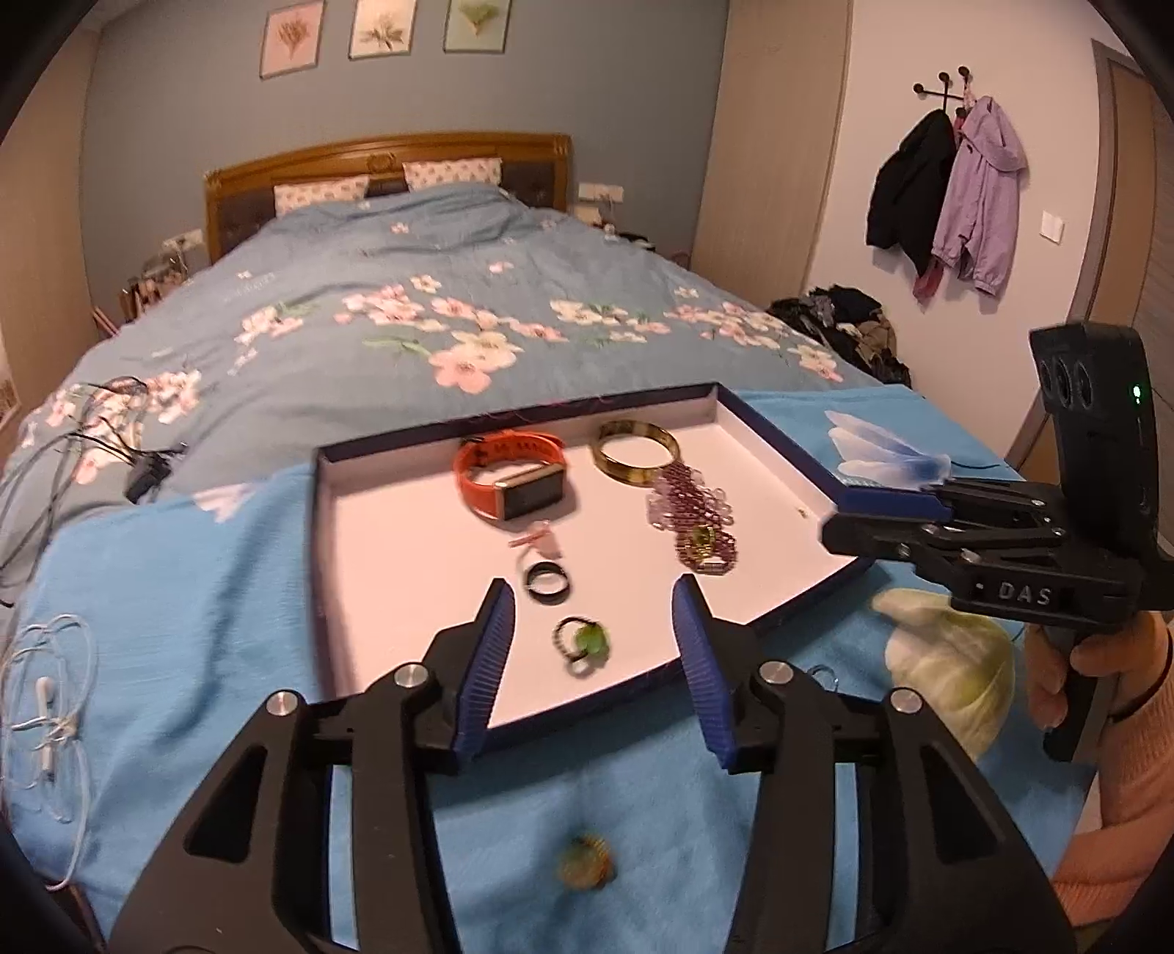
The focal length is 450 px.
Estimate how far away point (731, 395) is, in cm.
33.9
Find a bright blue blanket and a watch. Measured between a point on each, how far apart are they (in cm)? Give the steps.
Bright blue blanket: pixel (213, 594), depth ≈ 16.5 cm
Watch: pixel (536, 488), depth ≈ 24.3 cm
Offset across the image ≈ 17.3 cm
Depth offset = 24.3 - 16.5 = 7.8 cm
Straight-line distance = sqrt(offset across the image^2 + depth offset^2) = sqrt(17.3^2 + 7.8^2) = 19.0 cm
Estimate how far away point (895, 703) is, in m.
0.06
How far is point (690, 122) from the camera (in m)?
1.93
